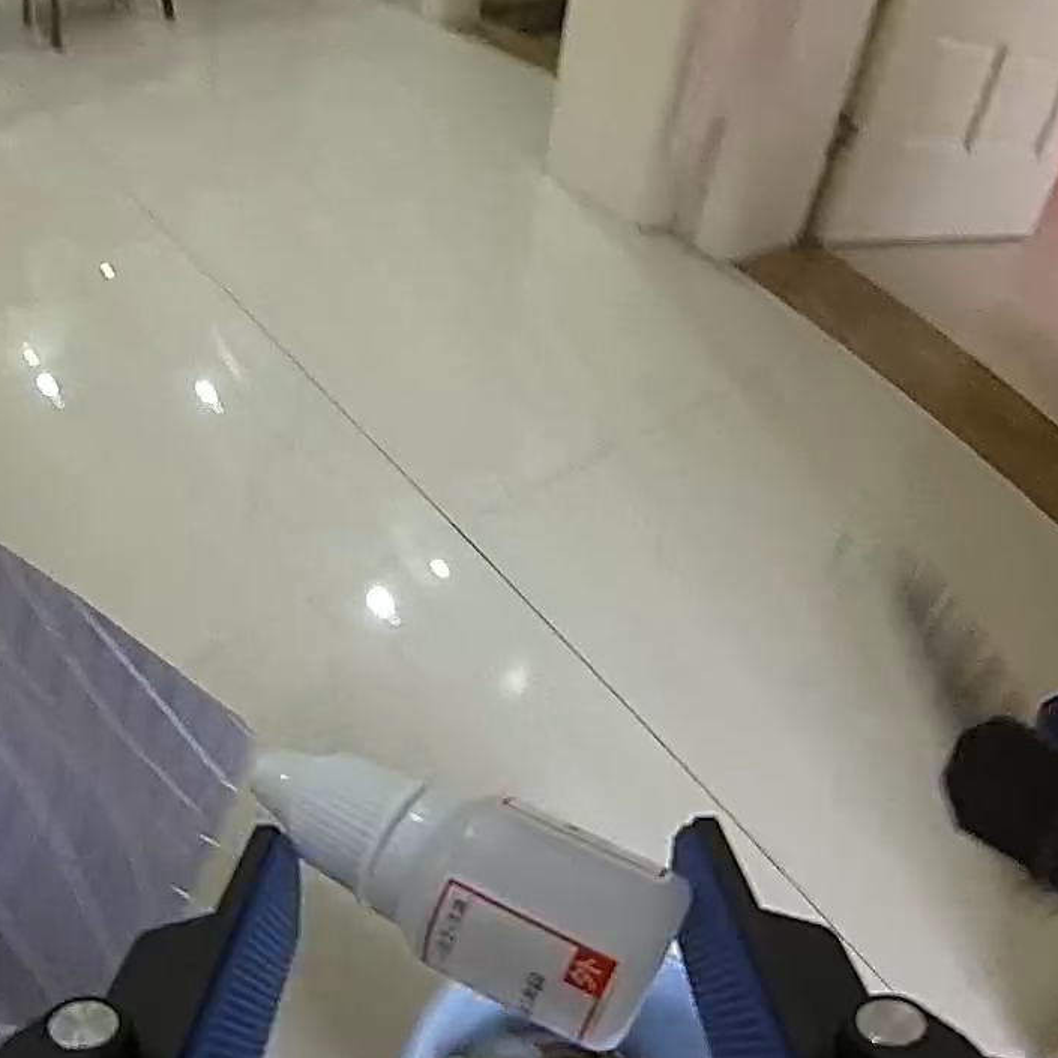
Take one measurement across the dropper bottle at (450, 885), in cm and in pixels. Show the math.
Physical span ≈ 2.4 cm
Opposite edges: (420, 959), (487, 795)
Span in pixels = √((487 - 420)² + (959 - 795)²) = 177 px
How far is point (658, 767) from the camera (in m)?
0.924
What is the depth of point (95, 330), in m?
1.266
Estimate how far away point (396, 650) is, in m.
0.978
